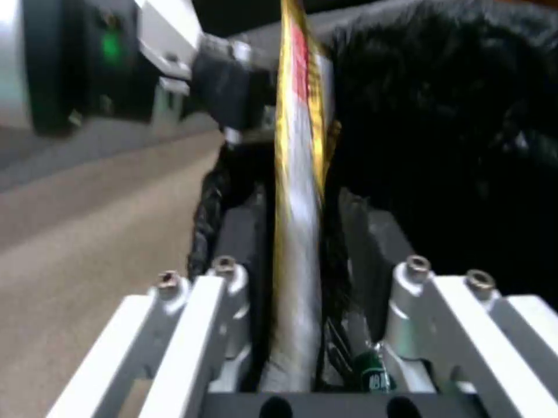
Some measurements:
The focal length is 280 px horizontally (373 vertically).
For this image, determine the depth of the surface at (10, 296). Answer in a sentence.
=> In camera coordinates, the surface at (10, 296) has a depth of 50.0 centimetres.
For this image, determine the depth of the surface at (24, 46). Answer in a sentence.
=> In camera coordinates, the surface at (24, 46) has a depth of 11.8 centimetres.
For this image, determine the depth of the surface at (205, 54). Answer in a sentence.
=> In camera coordinates, the surface at (205, 54) has a depth of 15.4 centimetres.
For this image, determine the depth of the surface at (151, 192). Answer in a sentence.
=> In camera coordinates, the surface at (151, 192) has a depth of 63.1 centimetres.
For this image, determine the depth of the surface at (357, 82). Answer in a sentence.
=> In camera coordinates, the surface at (357, 82) has a depth of 21.5 centimetres.
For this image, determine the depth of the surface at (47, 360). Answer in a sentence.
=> In camera coordinates, the surface at (47, 360) has a depth of 44.7 centimetres.
